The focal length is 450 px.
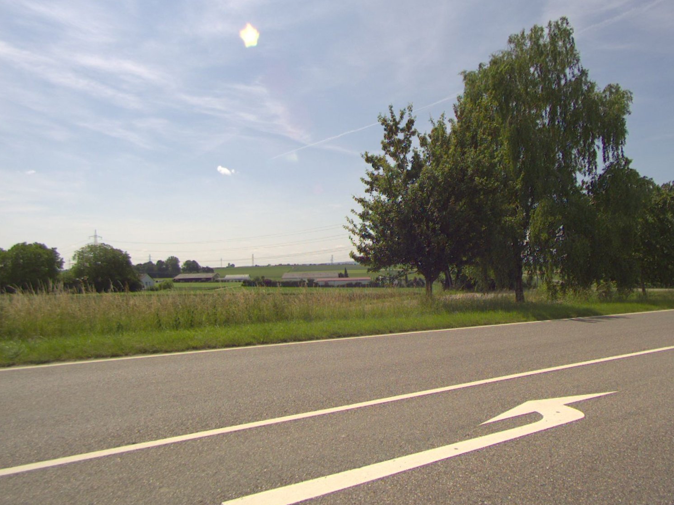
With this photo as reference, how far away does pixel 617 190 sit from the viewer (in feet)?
73.5

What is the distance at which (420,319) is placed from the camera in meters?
10.9

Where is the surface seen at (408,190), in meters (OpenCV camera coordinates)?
(2.64, -2.19, 16.45)

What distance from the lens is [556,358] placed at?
7.12 meters

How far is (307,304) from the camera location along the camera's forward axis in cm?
1194

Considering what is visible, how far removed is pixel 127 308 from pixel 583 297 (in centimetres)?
1711

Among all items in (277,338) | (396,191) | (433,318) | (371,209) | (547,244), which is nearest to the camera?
(277,338)

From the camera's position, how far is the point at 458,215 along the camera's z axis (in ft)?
52.3

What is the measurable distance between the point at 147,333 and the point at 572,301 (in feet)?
49.7

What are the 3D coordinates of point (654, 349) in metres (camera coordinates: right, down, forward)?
(5.64, 1.65, 7.81)

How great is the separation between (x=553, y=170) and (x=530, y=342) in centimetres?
1858

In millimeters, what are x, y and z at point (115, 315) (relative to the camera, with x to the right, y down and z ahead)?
(-4654, 1272, 9447)

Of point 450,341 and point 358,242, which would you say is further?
point 358,242

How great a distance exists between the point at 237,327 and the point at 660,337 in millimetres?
8700

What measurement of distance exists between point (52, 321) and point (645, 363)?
34.4ft

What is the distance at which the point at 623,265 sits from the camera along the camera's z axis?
2263 cm

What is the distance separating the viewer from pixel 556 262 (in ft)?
68.6

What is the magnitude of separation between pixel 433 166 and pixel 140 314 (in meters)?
11.6

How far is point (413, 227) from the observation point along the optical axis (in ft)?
54.3

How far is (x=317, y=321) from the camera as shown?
9968 mm

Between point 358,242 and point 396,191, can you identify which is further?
point 358,242

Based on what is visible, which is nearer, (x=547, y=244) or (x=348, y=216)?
(x=348, y=216)

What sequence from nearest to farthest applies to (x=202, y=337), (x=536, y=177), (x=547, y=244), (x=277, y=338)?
1. (x=202, y=337)
2. (x=277, y=338)
3. (x=547, y=244)
4. (x=536, y=177)
